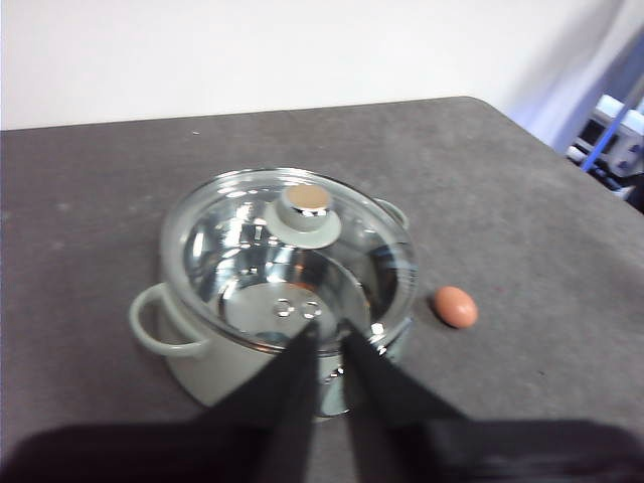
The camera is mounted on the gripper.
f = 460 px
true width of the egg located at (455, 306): 58 millimeters
